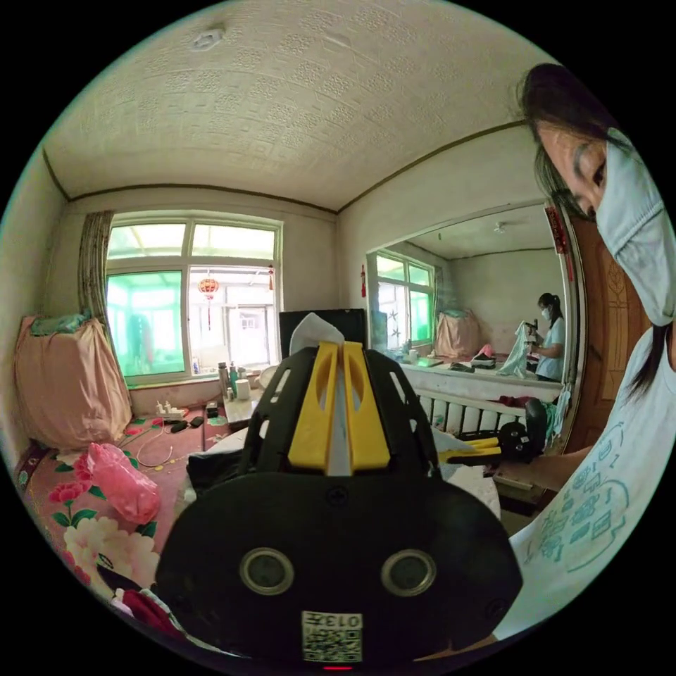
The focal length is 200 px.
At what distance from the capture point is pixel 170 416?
138.1 centimetres

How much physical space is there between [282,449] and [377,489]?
0.036 m

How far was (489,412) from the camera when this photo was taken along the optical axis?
131.7 cm

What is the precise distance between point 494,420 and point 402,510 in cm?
183.8

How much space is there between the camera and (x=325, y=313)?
94.23 inches

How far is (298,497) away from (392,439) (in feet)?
0.131

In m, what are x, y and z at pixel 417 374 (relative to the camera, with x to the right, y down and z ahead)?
(0.810, 0.326, 1.973)

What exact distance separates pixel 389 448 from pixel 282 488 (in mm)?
40

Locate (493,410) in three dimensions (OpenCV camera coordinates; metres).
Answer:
(1.253, 0.550, 1.292)

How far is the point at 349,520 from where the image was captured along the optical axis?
0.040 m

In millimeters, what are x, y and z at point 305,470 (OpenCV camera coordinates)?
(-12, 44, 60)

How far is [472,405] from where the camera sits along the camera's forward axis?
1.456 metres

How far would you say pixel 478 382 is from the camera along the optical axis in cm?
148.3

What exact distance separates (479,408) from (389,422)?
1839mm

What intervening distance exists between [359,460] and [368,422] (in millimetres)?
17

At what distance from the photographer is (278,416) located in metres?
0.076

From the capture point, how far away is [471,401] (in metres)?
1.475

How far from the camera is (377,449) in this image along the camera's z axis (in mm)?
66
